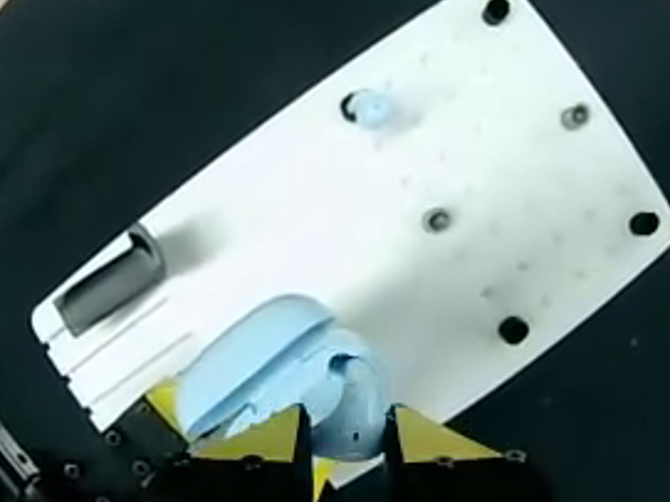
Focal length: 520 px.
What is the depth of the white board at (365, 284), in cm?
23.7
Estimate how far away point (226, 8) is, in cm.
24.1
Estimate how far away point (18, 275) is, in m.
0.246
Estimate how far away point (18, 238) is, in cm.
24.6
